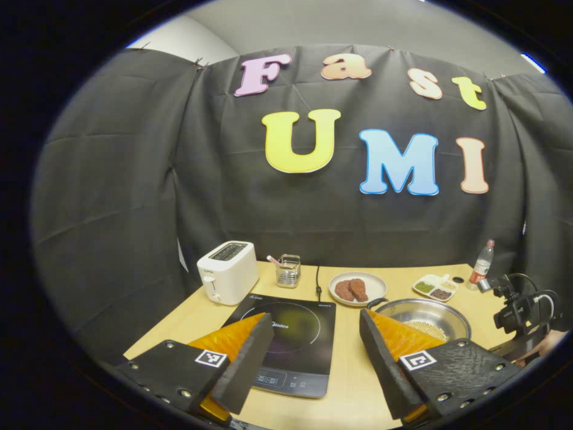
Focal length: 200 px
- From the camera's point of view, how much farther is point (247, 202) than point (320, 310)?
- 43.6 cm
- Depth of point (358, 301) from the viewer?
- 56.1 cm
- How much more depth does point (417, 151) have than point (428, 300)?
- 26.6 cm
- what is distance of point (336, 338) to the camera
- 40.7 cm
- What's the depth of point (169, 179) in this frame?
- 91.7 cm
